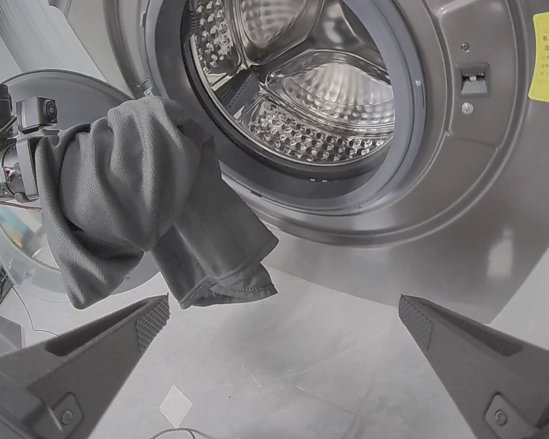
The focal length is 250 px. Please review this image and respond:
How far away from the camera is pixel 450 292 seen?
1.040 ft

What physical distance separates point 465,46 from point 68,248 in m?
0.290

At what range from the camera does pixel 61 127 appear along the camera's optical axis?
0.268 m

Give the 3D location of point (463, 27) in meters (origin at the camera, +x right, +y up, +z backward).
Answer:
(0.109, 0.103, -0.089)

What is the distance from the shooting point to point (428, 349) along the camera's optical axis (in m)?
0.084

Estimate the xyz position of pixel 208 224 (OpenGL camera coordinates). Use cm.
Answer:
(-6.3, -0.6, -23.1)

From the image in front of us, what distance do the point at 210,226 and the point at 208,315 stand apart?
521 mm

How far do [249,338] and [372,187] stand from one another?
493mm

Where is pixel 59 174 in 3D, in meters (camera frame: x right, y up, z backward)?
(-0.165, 0.027, -0.149)

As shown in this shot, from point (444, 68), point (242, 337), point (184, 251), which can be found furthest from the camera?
point (242, 337)

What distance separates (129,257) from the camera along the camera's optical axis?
0.180 metres

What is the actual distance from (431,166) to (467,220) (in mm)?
71

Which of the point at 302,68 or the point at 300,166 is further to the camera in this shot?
the point at 302,68

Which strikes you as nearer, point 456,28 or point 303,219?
point 456,28

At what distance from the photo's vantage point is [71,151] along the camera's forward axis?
15.4 centimetres

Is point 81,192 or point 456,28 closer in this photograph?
point 456,28

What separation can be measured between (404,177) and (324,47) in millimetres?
349

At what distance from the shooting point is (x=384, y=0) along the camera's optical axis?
9.7cm

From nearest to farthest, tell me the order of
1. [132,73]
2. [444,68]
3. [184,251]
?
[444,68] < [184,251] < [132,73]

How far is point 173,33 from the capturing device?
0.226 meters

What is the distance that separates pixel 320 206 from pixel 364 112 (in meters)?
0.288

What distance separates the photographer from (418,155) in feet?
0.586

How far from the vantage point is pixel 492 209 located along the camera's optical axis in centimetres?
17.1
